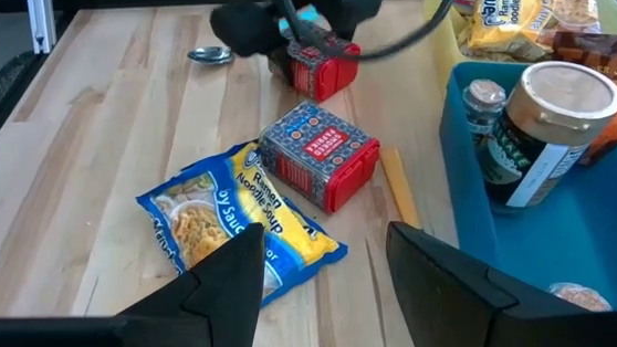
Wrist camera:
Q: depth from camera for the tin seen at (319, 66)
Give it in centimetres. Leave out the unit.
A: 36.4
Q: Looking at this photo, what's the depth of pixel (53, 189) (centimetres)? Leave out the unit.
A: 32.1
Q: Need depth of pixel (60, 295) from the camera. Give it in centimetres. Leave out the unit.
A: 26.0
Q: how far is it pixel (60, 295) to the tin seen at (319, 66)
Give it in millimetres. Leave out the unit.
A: 298
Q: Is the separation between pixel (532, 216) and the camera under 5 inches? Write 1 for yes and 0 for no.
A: 0
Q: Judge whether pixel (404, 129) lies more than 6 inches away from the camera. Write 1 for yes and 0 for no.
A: 1
